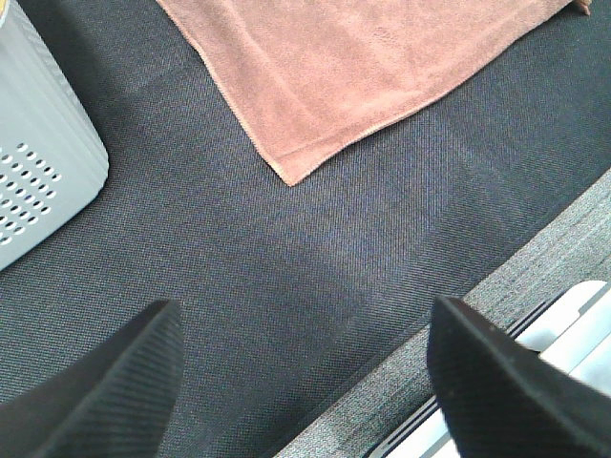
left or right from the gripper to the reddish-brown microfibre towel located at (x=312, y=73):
right
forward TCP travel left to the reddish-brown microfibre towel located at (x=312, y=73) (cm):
32
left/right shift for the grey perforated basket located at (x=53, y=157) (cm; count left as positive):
16
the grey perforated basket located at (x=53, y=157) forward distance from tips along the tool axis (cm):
19
